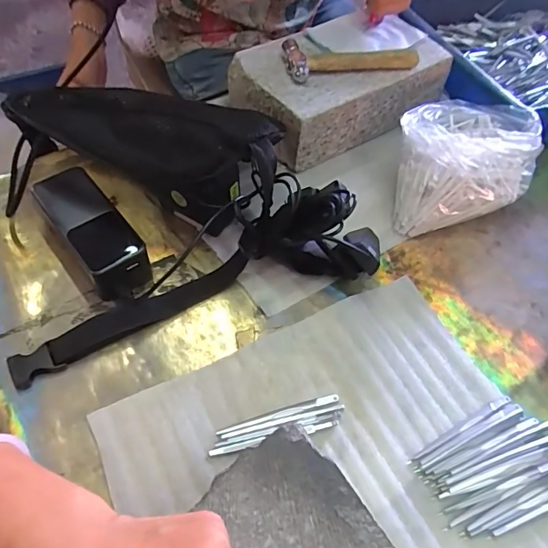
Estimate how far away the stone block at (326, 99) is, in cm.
56.1
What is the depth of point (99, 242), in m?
0.403
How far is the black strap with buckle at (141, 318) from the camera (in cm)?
40.5
